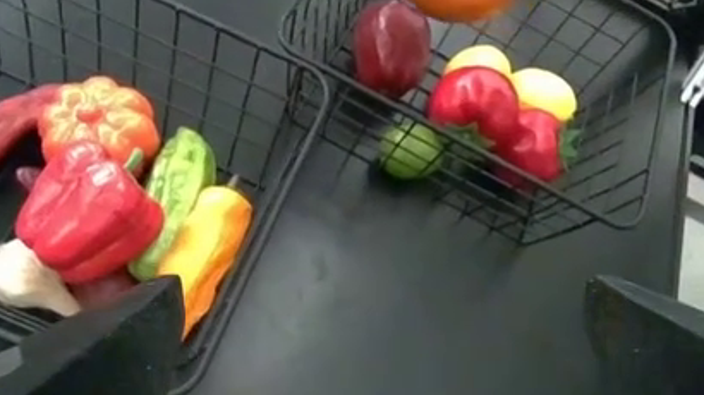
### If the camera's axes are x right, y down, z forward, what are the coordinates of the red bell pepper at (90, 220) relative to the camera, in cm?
-14.1, 0.7, 31.3

